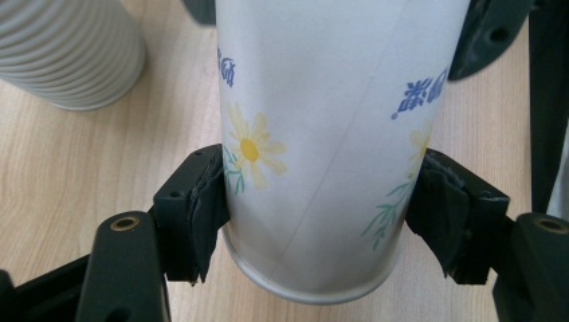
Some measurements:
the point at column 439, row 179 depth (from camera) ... 8.2 cm
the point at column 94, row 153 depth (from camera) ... 16.9 cm
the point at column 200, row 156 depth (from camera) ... 9.4 cm
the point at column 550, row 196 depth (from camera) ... 17.4 cm
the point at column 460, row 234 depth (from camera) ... 7.2 cm
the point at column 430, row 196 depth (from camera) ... 8.6 cm
